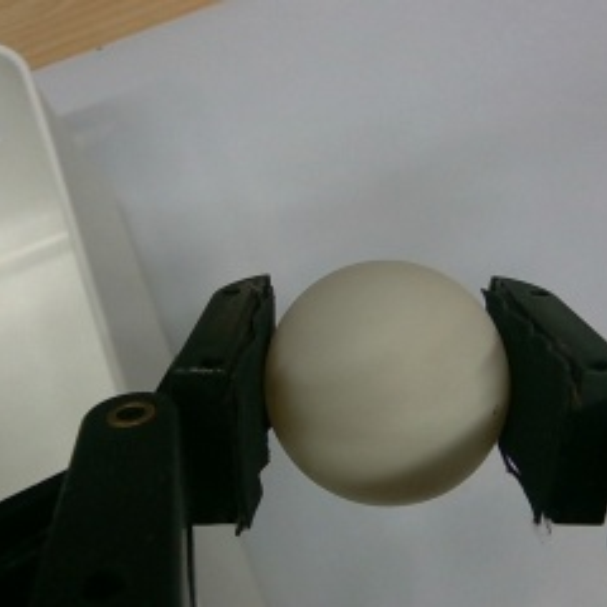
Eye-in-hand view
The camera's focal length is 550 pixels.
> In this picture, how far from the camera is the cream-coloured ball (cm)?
About 8.8 cm.
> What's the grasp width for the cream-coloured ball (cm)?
About 4.0 cm.
